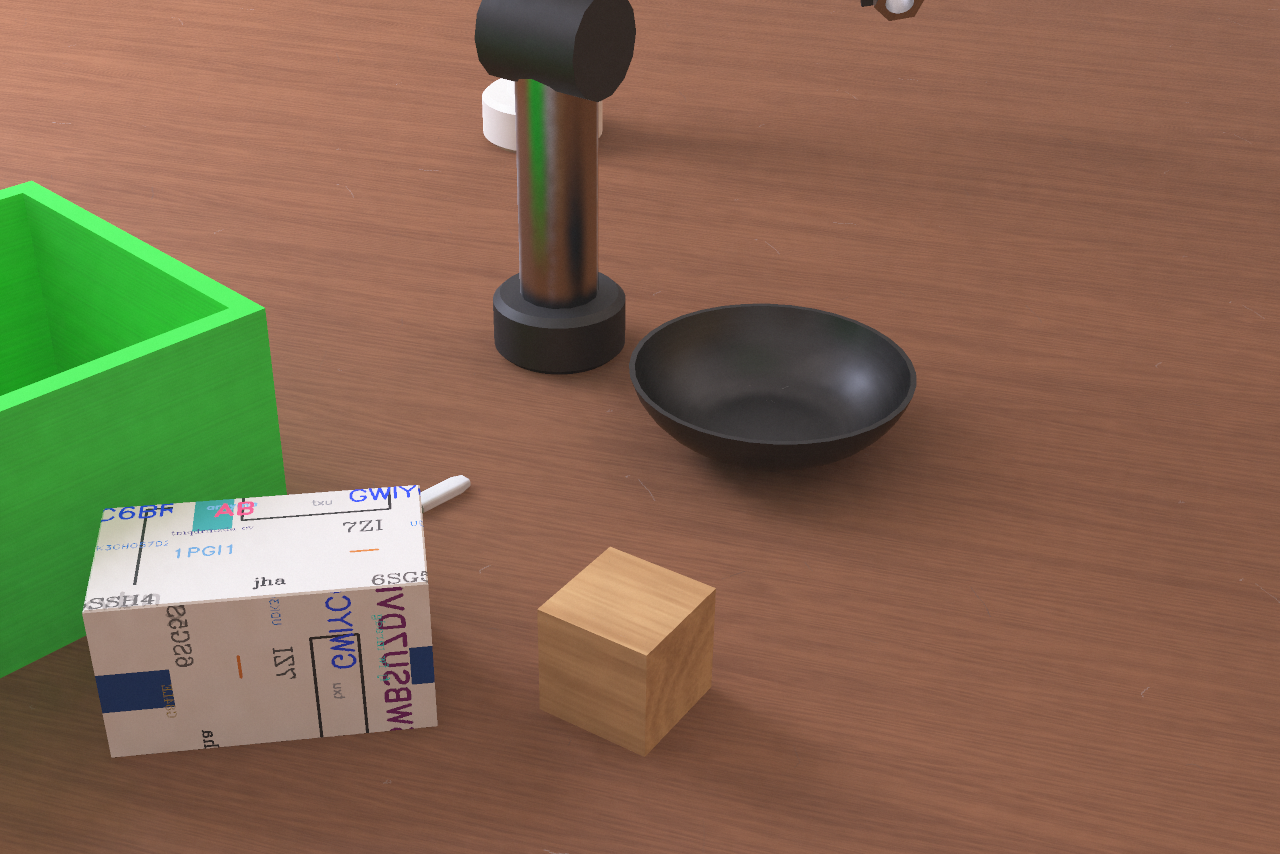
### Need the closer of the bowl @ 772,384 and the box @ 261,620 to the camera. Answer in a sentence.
Of the bowl @ 772,384 and the box @ 261,620, nearest the camera position is the box.

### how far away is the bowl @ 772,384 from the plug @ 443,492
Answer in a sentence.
The distance of the plug @ 443,492 from the bowl @ 772,384 is about 20.1 cm.

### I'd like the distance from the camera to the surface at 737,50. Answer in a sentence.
Measured from the camera, the surface at 737,50 is 140.0 cm away.

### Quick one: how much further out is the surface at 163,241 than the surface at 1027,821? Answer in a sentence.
The difference in camera distance, the surface at 163,241 minus the surface at 1027,821, is 43.2 cm.

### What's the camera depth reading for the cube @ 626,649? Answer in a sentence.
In this image, the depth of the cube @ 626,649 is roughly 63.6 cm.

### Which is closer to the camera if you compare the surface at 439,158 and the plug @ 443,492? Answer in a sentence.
Comparing the surface at 439,158 and the plug @ 443,492, the smaller distance from the camera belongs to the plug @ 443,492.

